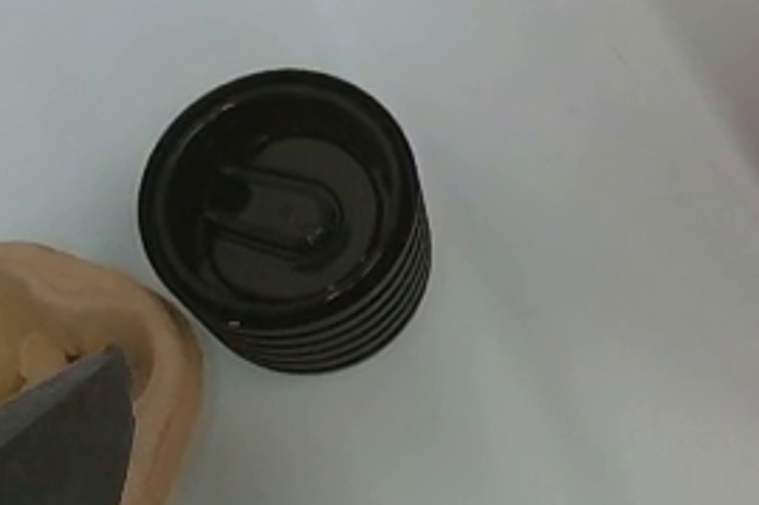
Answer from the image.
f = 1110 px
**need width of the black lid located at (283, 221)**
approximately 8.7 centimetres

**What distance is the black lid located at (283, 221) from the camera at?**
approximately 36.5 centimetres

